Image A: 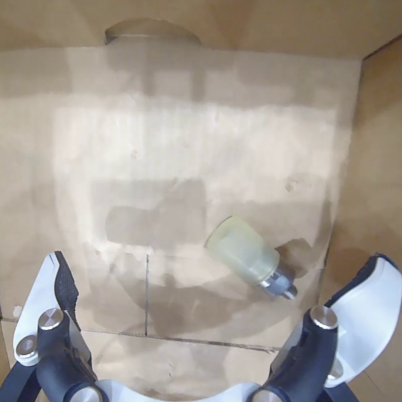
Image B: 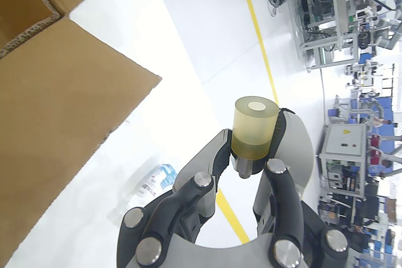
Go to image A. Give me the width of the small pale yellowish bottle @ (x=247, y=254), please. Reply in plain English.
The real width of the small pale yellowish bottle @ (x=247, y=254) is roughly 2.6 centimeters.
